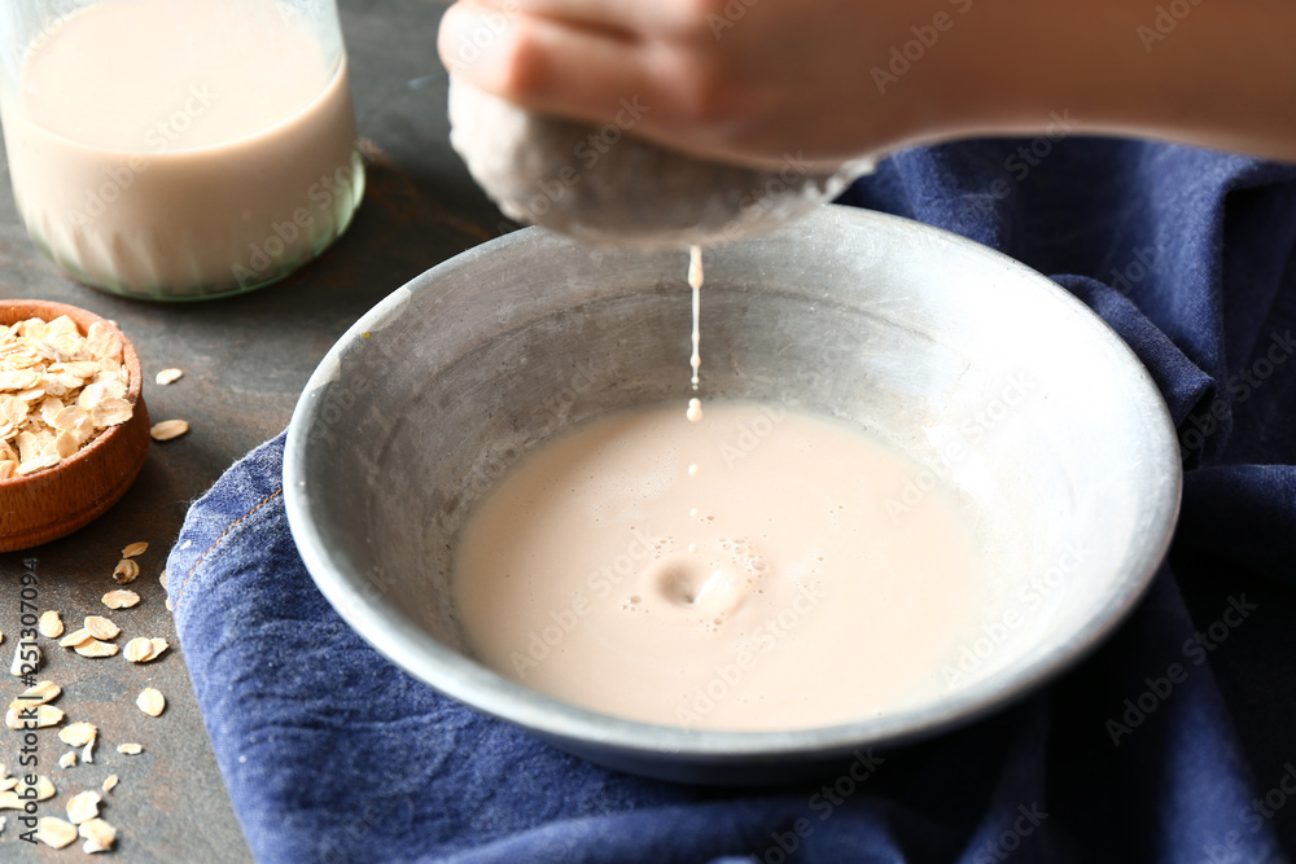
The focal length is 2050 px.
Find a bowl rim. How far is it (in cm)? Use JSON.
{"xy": [666, 736], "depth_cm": 49.9}
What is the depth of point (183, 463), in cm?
69.1
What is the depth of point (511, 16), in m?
0.466
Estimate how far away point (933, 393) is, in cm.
66.6
